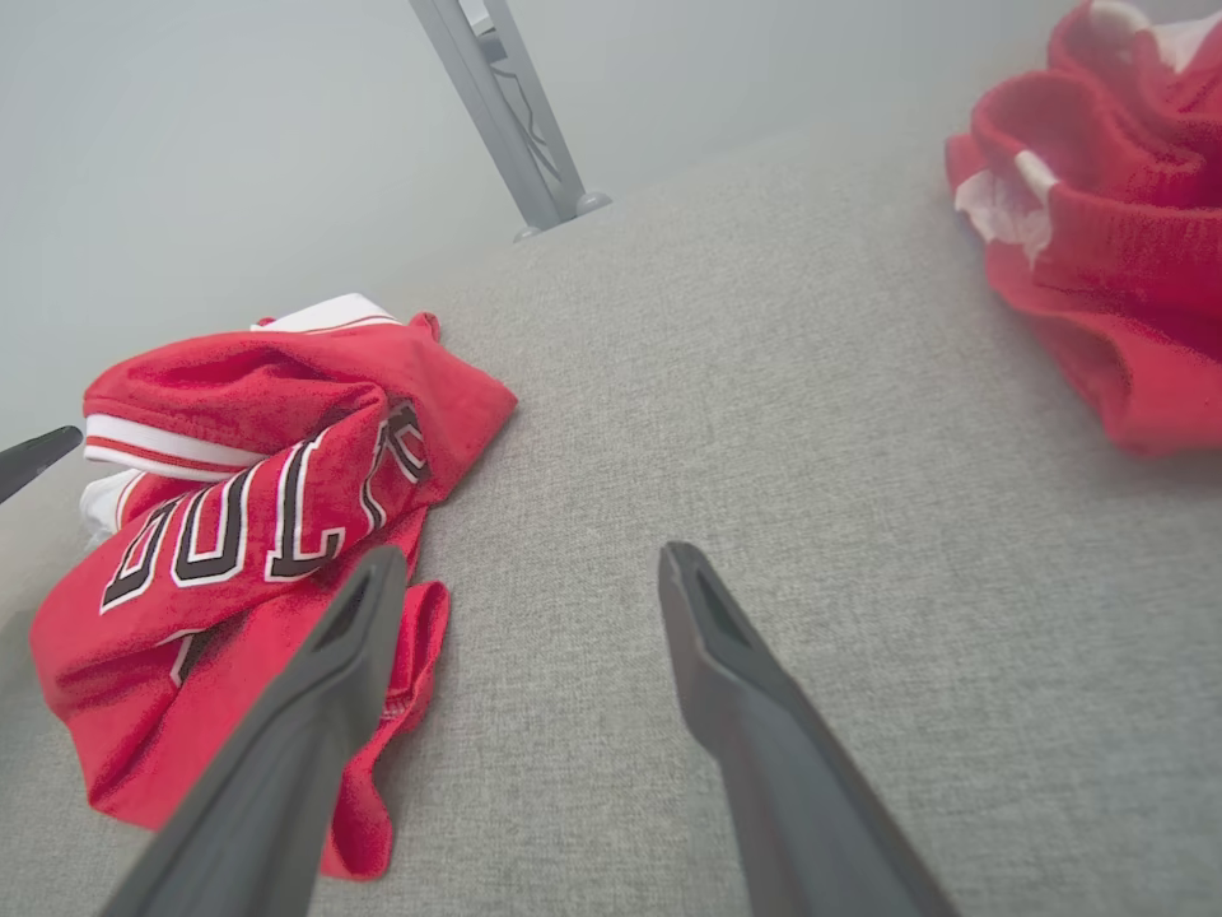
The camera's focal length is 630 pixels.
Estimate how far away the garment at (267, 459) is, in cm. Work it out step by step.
Actual size ≈ 18.1 cm
Endpoints: (44, 689), (400, 324)
Size in pixels = √((400 - 44)² + (689 - 324)²) = 510 px
Distance from the camera = focal length × actual size / size in pixels = 630 × 18.1 / 510 = 22.4 cm
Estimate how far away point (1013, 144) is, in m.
0.166
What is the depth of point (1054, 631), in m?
0.125
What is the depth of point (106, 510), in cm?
28.8
